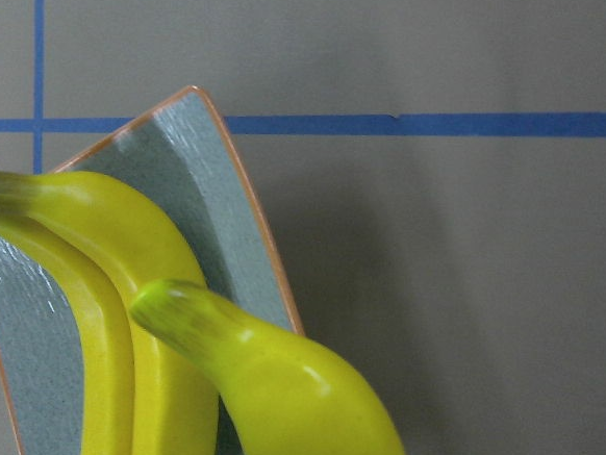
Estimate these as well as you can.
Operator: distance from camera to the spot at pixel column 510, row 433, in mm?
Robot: 213
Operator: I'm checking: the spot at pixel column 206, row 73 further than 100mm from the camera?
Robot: yes
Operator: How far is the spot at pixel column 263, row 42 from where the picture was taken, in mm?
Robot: 265
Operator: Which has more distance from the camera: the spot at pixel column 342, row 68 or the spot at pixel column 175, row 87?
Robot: spot at pixel column 175, row 87
